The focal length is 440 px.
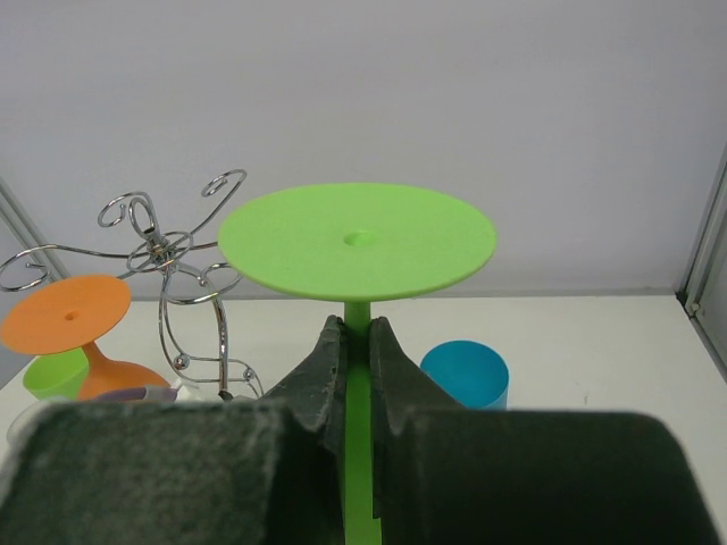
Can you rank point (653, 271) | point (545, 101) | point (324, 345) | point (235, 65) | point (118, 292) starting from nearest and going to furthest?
1. point (324, 345)
2. point (118, 292)
3. point (545, 101)
4. point (235, 65)
5. point (653, 271)

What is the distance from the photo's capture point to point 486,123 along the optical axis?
1.971ft

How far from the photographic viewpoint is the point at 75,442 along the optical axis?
0.033 m

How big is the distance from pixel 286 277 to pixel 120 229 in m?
0.872

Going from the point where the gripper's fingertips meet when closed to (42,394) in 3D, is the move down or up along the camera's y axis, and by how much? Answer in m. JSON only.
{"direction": "down", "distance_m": 0.117}

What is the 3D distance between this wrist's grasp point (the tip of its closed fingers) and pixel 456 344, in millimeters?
311

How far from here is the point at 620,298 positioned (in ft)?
2.244

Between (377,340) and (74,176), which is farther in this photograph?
(74,176)

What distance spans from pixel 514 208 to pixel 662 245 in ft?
0.759

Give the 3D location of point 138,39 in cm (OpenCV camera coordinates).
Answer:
(-32.0, -33.4, 61.7)

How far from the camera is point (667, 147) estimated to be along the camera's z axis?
1.891 feet

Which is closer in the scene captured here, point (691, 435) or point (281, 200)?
point (281, 200)

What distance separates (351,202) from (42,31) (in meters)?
0.754

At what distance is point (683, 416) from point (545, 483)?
618 mm

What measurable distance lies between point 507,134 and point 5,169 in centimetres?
87.8

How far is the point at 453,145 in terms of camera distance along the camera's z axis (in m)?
0.629

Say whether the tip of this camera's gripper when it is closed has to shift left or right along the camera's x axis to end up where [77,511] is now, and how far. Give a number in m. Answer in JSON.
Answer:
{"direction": "left", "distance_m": 0.018}

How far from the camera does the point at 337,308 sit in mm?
781

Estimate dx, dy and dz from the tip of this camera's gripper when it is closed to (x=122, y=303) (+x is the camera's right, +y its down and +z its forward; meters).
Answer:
(-0.158, 0.001, 0.138)

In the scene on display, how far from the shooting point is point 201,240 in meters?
0.821

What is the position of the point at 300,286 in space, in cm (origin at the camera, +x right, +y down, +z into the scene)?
(-1.4, 0.2, 9.9)

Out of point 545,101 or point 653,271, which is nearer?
point 545,101

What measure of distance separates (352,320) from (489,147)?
1.826ft

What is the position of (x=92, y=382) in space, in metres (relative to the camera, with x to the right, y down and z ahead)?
(-0.194, 0.076, 0.311)

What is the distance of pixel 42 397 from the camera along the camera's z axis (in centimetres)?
49.6

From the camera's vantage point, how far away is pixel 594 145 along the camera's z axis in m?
0.592

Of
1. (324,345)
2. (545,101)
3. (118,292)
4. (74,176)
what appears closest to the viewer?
(324,345)
